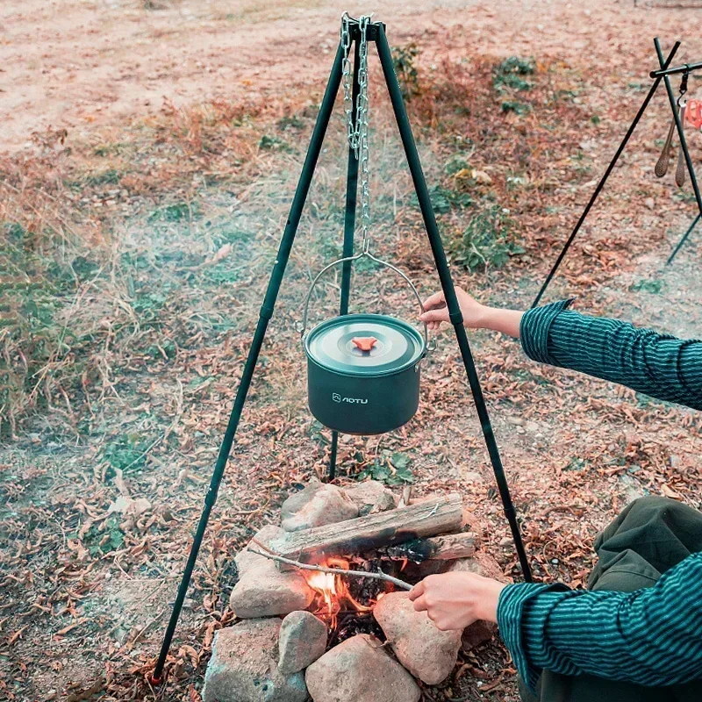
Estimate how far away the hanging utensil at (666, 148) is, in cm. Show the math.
Opposite edges: (674, 121), (657, 177)
True span ≈ 31.3 cm
Span in pixels = sqrt((674 - 657)^2 + (177 - 121)^2) = 59 px
Focal length ≈ 700 px
Depth = focal length * true span / span in pixels = 700 * 31.3 / 59 = 371.4 cm
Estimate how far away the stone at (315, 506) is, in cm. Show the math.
Opposite edges: (280, 522), (357, 504)
True span ≈ 32.2 cm
Span in pixels = sqrt((357 - 280)^2 + (522 - 504)^2) = 79 px
Depth = focal length * true span / span in pixels = 700 * 32.2 / 79 = 285.3 cm
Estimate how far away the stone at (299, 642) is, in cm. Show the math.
Opposite edges: (296, 611), (296, 673)
True span ≈ 21.3 cm
Span in pixels = 673 - 611 = 62 px
Depth = focal length * true span / span in pixels = 700 * 21.3 / 62 = 240.5 cm
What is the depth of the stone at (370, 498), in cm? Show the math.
Opposite edges: (343, 486), (396, 506)
True span ≈ 24.0 cm
Span in pixels = sqrt((396 - 343)^2 + (506 - 486)^2) = 57 px
Depth = focal length * true span / span in pixels = 700 * 24.0 / 57 = 294.7 cm
